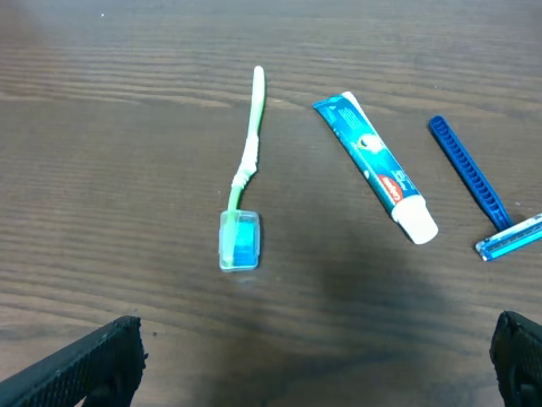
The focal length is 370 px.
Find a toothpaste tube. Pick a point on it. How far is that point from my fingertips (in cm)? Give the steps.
Where the fingertips would meet: at (305, 334), depth ≈ 9.5 cm
Toothpaste tube: at (341, 111), depth ≈ 26.9 cm
Forward = object depth - fingertip depth = 26.9 - 9.5 = 17.4 cm
Right of the fingertips ≈ 2.5 cm
Down from the fingertips ≈ -10.2 cm
Distance = sqrt(forward^2 + right^2 + down^2) = sqrt(17.4^2 + 2.5^2 + (-10.2)^2) = 20.3 cm
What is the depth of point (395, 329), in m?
0.197
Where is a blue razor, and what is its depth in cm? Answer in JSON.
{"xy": [518, 235], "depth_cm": 21.4}
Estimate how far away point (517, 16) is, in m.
0.369
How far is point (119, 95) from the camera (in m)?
0.312
